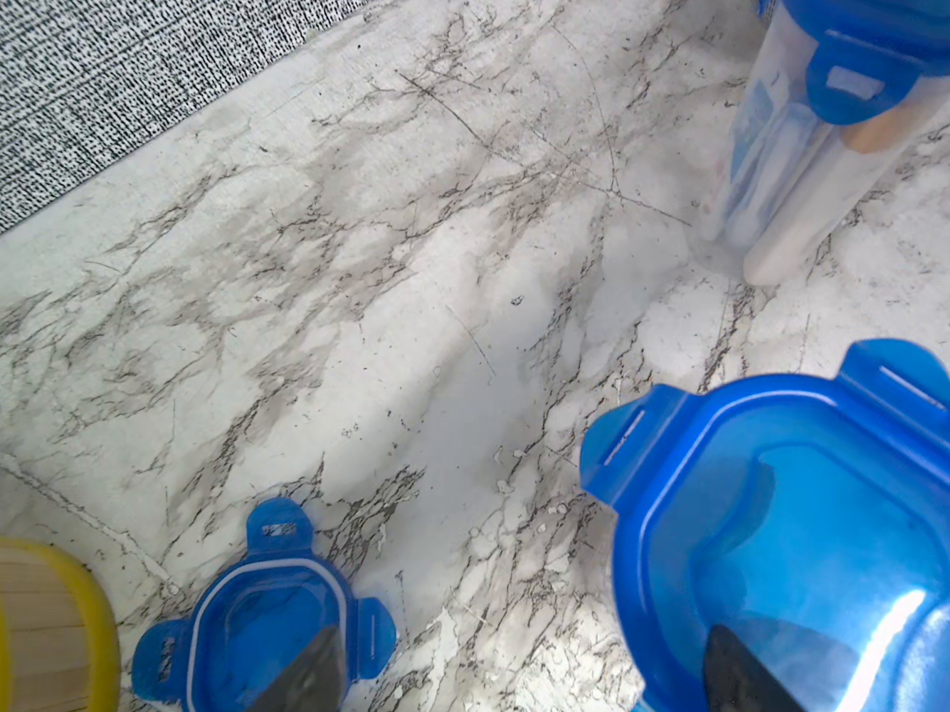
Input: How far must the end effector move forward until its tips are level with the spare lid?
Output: 95 mm
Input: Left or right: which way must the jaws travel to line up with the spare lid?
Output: left
